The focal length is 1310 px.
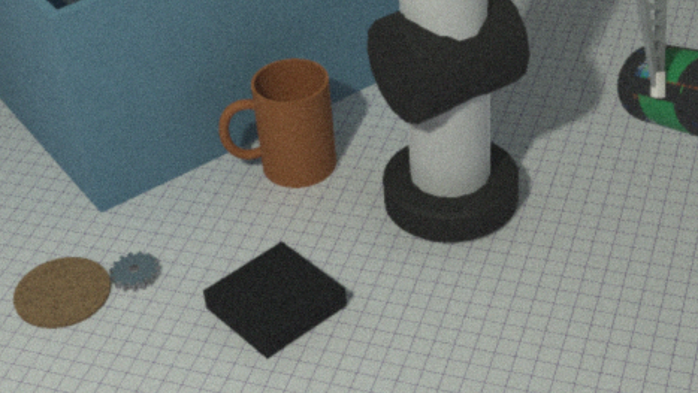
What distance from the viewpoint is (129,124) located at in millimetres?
1220

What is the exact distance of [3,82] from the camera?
137.0 cm

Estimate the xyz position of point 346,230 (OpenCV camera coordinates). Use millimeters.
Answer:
(-3, 32, 1209)

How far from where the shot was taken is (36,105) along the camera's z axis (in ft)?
4.23

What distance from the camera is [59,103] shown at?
121.3cm

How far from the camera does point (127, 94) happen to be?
120.2 cm

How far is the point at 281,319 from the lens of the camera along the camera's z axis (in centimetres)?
109.4

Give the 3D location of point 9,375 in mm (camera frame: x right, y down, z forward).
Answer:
(-288, 152, 1096)

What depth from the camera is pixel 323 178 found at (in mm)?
1266

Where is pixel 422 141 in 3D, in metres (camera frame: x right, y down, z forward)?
(0.063, -0.048, 1.152)

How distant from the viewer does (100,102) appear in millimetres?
1188

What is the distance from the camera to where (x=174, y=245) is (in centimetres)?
121.0
